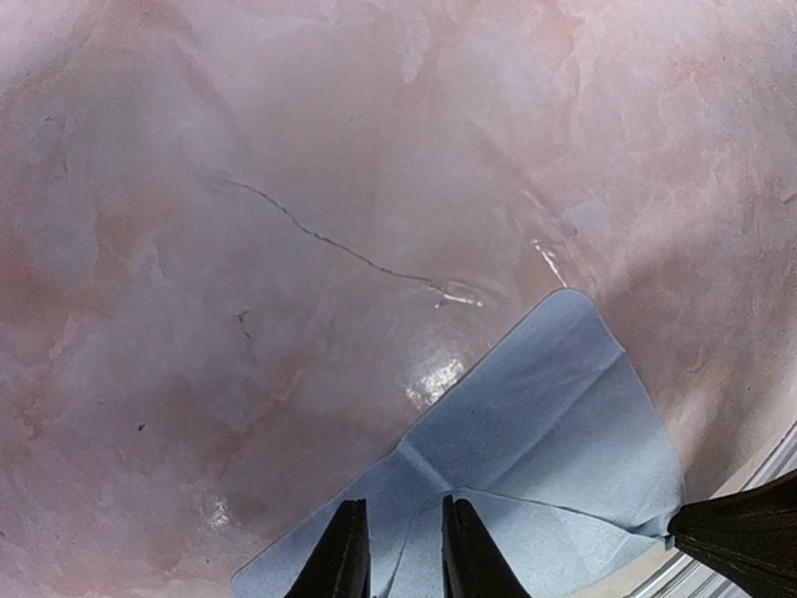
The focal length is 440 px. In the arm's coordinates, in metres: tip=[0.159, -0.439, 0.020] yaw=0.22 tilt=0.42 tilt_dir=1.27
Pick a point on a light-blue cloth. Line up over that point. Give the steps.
Light-blue cloth: pixel (549, 436)
Spot straight below the gripper: (392, 489)
Offset right in the picture ≈ 0.045 m
Offset up in the picture ≈ 0.009 m
Picture right, in the arm's axes = (cos(yaw), sin(yaw)) = (cos(0.22), sin(0.22)) = (0.976, 0.218)
Picture up, in the arm's axes = (-sin(yaw), cos(yaw)) = (-0.218, 0.976)
Move = offset right × picture right + offset up × picture up = 0.045 × (0.976, 0.218) + 0.009 × (-0.218, 0.976) = (0.042, 0.019) m
Target = tip + move = (0.159, -0.439) + (0.042, 0.019) = (0.201, -0.420) m
Length of the move = √(0.042² + 0.019²) = 0.046 m
Lined up already (within 0.02 m)? 0.046 ≥ 0.02, so no
